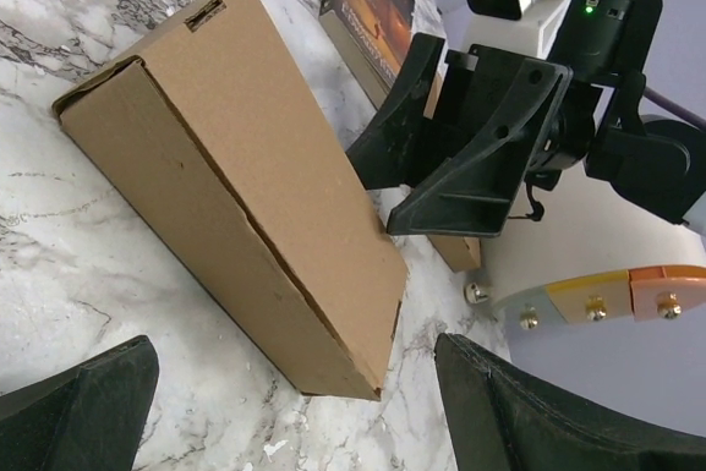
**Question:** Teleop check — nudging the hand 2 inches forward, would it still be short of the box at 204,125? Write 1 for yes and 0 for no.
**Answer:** 1

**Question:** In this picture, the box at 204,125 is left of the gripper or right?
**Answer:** Left.

